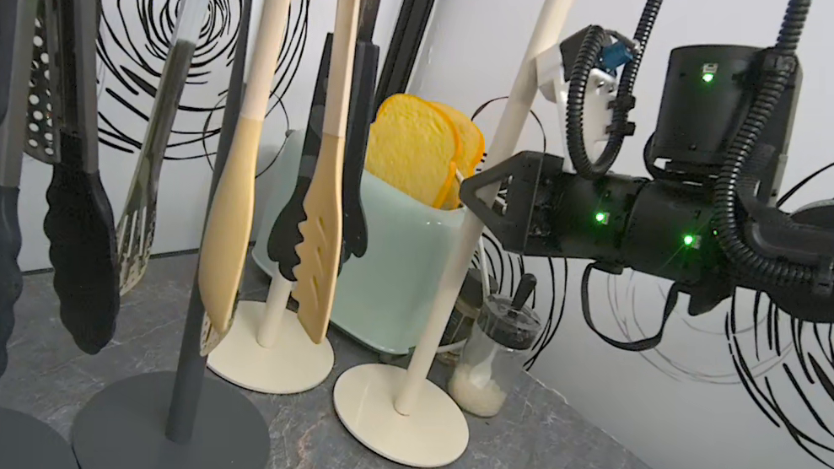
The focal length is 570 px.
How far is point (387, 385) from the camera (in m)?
0.582
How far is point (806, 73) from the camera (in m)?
0.548
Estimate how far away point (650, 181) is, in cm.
35.7
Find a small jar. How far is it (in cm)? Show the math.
Location: (487, 373)
Edges: (473, 412), (525, 288)
Size in the image = sqrt((525 - 473)^2 + (412 - 288)^2) = 134 px
Real size: about 13.7 cm
Distance = focal length * real size / size in the image = 570 * 13.7 / 134 = 58.3 cm
